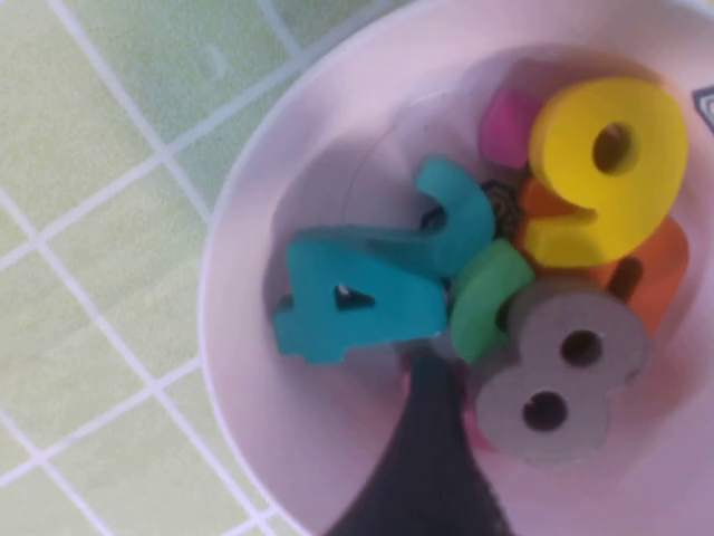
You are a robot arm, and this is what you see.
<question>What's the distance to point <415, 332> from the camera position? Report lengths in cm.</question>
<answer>Somewhere near 15.2 cm.</answer>
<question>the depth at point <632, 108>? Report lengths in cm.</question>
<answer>Approximately 13.3 cm.</answer>
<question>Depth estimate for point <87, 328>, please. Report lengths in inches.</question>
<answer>Close to 7.3 in.</answer>
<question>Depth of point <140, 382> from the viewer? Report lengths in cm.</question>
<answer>Maybe 18.8 cm.</answer>
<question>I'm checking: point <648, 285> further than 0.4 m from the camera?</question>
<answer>no</answer>
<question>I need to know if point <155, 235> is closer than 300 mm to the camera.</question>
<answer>yes</answer>
